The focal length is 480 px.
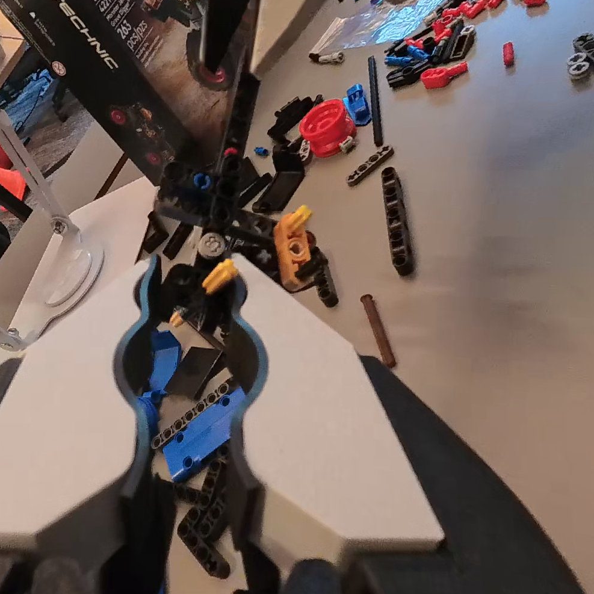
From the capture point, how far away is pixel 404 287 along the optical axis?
0.246 meters

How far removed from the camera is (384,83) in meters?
0.348

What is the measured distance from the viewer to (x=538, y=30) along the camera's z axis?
30.2cm

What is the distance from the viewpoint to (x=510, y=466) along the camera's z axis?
0.184 m

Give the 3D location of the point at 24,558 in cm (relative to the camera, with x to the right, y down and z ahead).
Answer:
(-3.5, 3.4, 5.4)

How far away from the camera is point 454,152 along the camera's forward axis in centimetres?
28.0

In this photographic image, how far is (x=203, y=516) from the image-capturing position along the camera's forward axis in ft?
0.710

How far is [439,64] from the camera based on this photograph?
0.328m

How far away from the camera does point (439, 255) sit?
9.73 inches

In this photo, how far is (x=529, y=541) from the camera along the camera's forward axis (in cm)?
7.0
